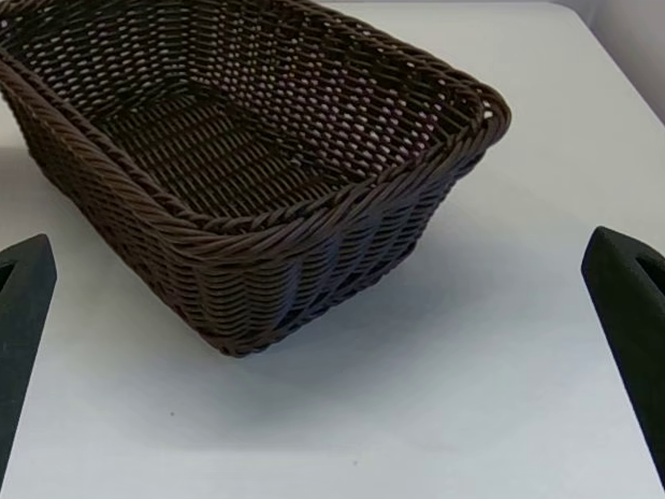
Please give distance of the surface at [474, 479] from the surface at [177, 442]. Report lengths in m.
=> Around 0.122 metres
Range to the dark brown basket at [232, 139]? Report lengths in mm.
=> Around 457 millimetres
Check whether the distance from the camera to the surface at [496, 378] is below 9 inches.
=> No
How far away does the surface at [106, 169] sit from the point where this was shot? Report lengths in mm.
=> Around 293 millimetres
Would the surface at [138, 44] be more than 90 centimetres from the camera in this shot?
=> No
